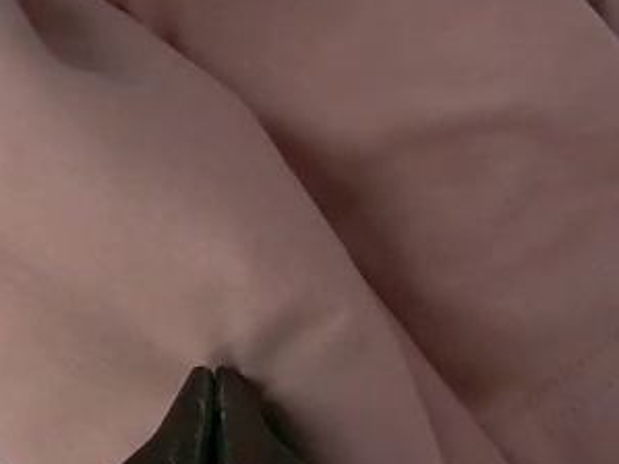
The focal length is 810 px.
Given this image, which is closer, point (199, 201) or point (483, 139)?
point (199, 201)

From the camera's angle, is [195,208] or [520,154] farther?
[520,154]

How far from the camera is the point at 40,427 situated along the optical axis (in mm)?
158

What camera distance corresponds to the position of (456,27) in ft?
0.564

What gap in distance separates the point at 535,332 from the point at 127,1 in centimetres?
12.2

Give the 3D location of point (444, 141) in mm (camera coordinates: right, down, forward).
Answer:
(27, -18, 171)

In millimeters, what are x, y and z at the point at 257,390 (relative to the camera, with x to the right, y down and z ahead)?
(-9, 27, 138)

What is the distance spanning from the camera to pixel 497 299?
165 millimetres

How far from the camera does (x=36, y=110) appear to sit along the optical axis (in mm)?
148

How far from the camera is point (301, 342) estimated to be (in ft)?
0.450

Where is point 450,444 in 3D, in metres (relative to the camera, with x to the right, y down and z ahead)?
(0.025, 0.039, 0.149)

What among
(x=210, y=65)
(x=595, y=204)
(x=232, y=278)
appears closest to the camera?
(x=232, y=278)

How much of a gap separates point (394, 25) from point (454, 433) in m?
0.085

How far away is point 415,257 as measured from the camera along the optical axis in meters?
0.172

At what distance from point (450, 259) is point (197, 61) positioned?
2.96 inches

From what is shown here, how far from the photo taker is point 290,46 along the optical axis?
0.184 metres

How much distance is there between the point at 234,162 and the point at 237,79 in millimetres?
43

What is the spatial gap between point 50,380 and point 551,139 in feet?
0.361

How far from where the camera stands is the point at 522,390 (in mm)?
161

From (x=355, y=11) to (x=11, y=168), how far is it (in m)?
0.081

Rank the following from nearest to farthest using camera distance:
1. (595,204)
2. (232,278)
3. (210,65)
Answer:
(232,278) → (595,204) → (210,65)

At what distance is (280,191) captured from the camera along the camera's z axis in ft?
0.493

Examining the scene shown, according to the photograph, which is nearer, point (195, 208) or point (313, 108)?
point (195, 208)
